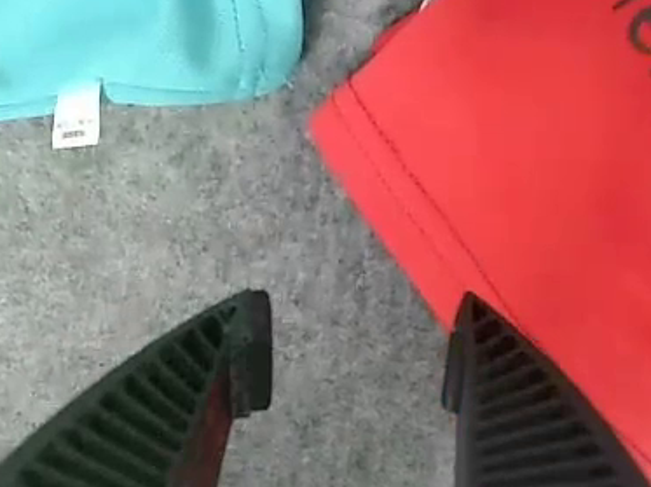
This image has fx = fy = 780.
1. what's the gap in depth from the point at (576, 480) to the red shirt at (623, 117)
Just about 10.0 cm.
2. Work out how far the point at (599, 391) is from the point at (589, 156).
6.0 cm or so.
3. Camera-to-point at (121, 121) range?
Its depth is about 22.7 cm.
4. From the camera, how far is the point at (404, 395)?
About 26.3 cm.
5. Which is nearer to us in this shot, the point at (589, 156) or the point at (119, 170)?
That would be the point at (589, 156).
6. Quick one: depth of the point at (599, 391)?
Roughly 20.3 cm.
7. Are the camera and the point at (381, 145) separated by more than 24 cm?
No
